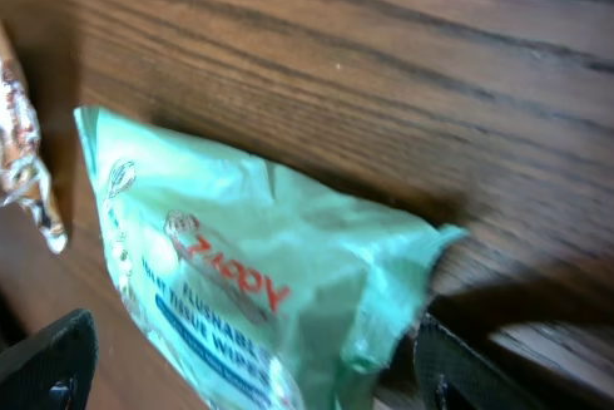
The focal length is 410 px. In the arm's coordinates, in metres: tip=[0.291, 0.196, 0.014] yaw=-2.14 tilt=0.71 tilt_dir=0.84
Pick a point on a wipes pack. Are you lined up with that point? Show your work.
Wipes pack: at (247, 273)
Spot straight below the gripper: (254, 331)
Gap right in the image ≈ -0.004 m
Gap up in the image ≈ 0.013 m
Image right, in the arm's axes = (cos(yaw), sin(yaw)) = (cos(-2.14), sin(-2.14)) = (-0.539, -0.842)
Image up, in the arm's axes = (-sin(yaw), cos(yaw)) = (0.842, -0.539)
Move = gap right * image right + gap up * image up = -0.004 * (-0.539, -0.842) + 0.013 * (0.842, -0.539) = (0.013, -0.004) m
Goal = tip + move = (0.291, 0.196) + (0.013, -0.004) = (0.304, 0.192) m
Distance to move = sqrt(0.013^2 + (-0.004)^2) = 0.014 m
Lined up (within 0.02 m)? 0.014 < 0.02, so yes
